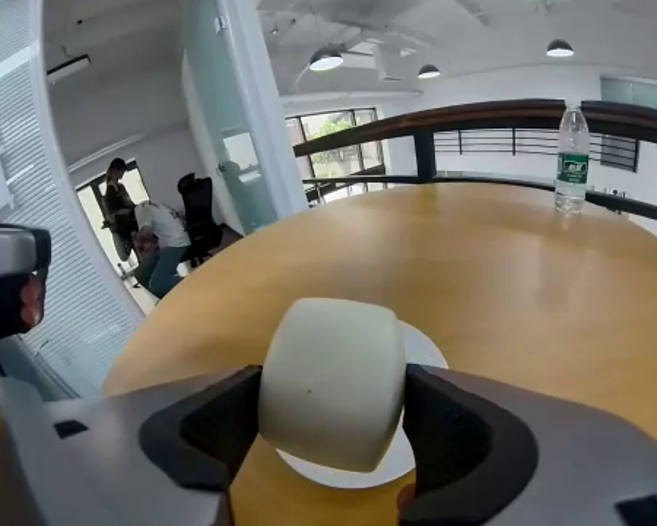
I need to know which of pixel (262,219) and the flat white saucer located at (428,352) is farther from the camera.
It would be pixel (262,219).

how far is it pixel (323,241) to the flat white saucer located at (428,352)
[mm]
Approximately 313mm.

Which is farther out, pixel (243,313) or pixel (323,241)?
I think pixel (323,241).

